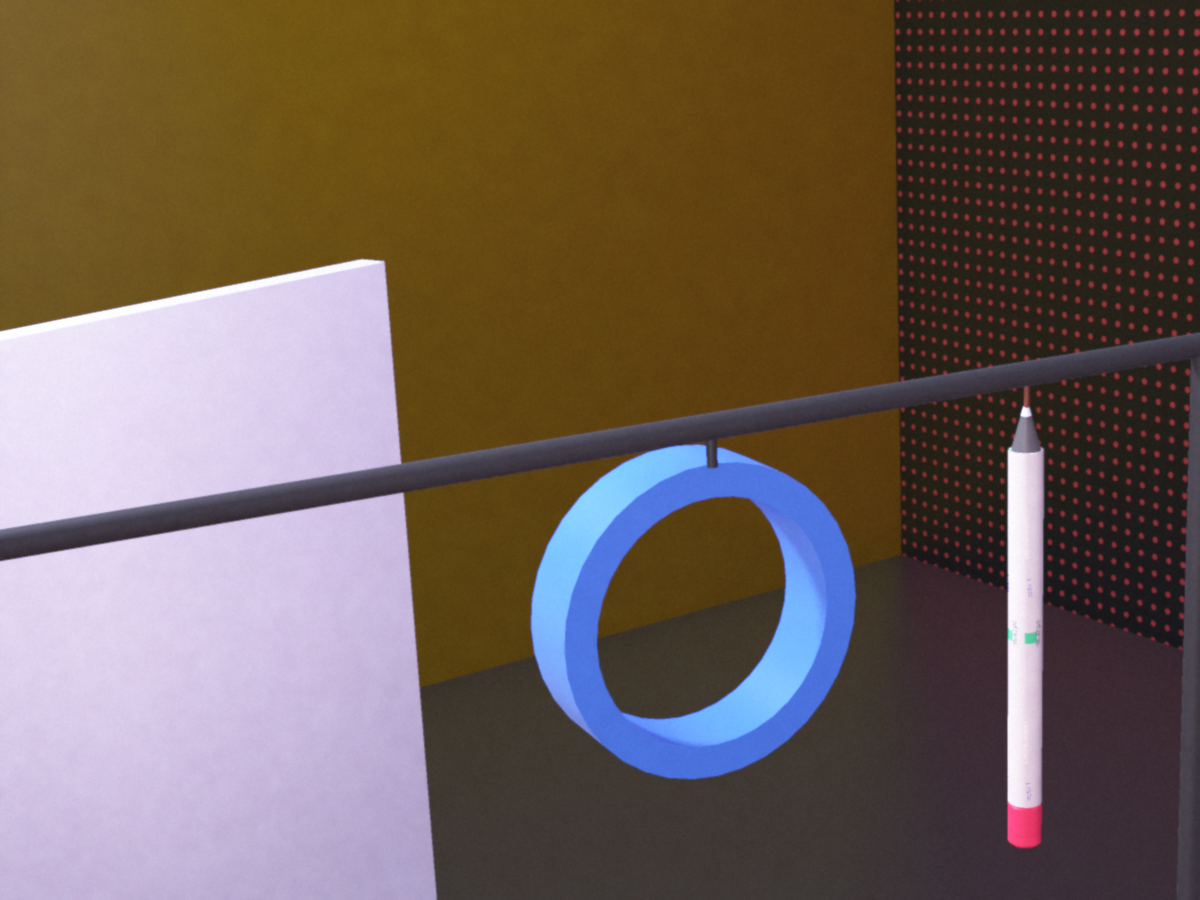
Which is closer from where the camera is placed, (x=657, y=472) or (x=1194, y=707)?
(x=657, y=472)

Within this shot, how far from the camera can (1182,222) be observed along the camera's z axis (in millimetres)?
3712

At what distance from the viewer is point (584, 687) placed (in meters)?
0.54

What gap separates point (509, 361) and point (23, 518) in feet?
9.68

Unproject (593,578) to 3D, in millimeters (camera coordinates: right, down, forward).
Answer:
(-2, 36, 531)

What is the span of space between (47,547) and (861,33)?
156.69 inches

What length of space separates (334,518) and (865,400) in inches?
24.58

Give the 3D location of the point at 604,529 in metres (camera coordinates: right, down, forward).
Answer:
(0.001, 0.022, 0.529)

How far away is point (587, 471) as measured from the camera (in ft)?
13.34

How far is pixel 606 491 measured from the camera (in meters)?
0.54

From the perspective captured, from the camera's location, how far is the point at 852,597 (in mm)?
570

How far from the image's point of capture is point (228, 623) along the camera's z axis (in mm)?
1077

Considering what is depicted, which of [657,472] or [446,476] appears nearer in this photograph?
[446,476]

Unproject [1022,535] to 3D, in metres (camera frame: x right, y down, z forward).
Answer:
(0.132, 0.027, 0.588)

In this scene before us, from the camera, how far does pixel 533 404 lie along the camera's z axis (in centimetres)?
395.8

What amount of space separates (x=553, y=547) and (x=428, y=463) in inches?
2.41

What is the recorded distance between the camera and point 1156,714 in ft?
11.80

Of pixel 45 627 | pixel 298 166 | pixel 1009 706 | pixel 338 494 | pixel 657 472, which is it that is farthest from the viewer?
pixel 298 166

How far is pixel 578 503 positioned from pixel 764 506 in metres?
0.06

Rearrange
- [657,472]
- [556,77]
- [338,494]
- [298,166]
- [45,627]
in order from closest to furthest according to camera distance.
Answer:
[338,494] < [657,472] < [45,627] < [298,166] < [556,77]

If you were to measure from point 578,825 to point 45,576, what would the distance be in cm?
237.1

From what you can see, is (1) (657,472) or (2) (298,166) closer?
(1) (657,472)

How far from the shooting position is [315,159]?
11.777 ft
